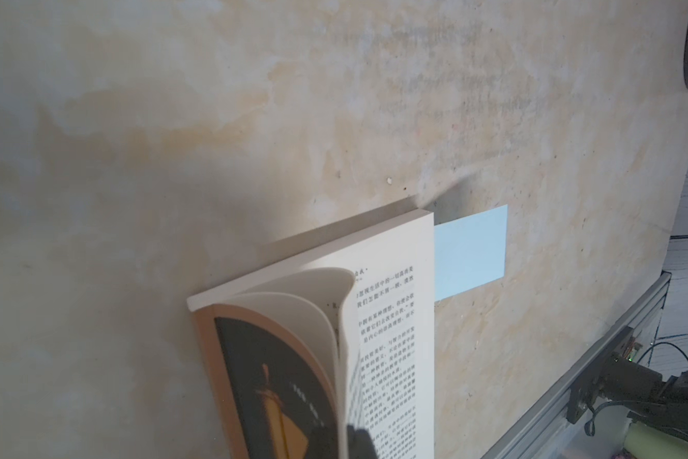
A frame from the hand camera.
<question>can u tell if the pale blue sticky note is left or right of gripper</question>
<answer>Right.</answer>
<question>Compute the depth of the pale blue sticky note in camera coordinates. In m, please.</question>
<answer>About 0.257 m.</answer>
